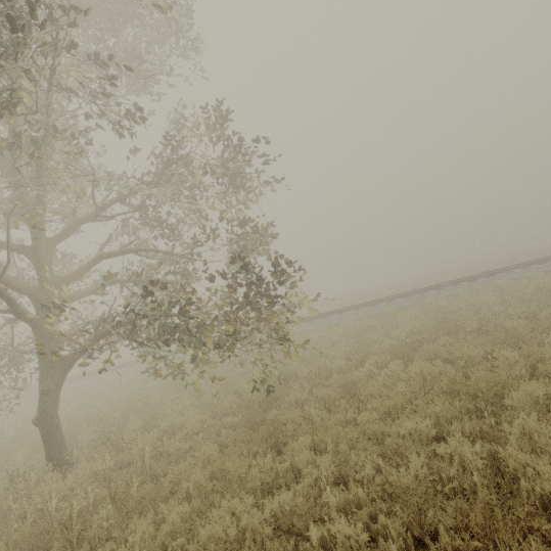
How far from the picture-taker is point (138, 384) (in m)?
17.6

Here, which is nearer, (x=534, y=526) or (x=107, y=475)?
(x=534, y=526)

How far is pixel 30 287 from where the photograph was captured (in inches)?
330

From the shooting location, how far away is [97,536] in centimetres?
570

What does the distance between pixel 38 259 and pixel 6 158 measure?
2800 mm

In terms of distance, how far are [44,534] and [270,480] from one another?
11.7 feet

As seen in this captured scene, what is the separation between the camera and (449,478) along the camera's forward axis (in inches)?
174

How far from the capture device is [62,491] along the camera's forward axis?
6.72 m

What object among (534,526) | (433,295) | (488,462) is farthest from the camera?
(433,295)

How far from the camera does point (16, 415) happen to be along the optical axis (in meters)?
19.4

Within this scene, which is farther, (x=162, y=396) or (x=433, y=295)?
(x=433, y=295)

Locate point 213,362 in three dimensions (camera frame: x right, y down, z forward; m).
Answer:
(-1.42, 2.00, 7.83)

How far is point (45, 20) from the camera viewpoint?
3.67 meters

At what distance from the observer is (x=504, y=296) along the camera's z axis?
14221 mm

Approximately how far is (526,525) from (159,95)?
12.8m

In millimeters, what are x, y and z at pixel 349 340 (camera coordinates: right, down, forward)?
(3239, 2816, 14253)

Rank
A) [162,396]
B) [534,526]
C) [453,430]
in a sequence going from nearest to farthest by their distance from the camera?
1. [534,526]
2. [453,430]
3. [162,396]

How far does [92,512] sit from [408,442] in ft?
18.1

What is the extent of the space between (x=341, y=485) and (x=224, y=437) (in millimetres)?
3709

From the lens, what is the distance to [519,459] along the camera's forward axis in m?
3.86

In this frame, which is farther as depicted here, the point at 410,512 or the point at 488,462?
the point at 488,462

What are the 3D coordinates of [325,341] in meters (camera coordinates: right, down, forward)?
(2.20, 2.84, 14.21)

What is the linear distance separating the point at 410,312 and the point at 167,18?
614 inches
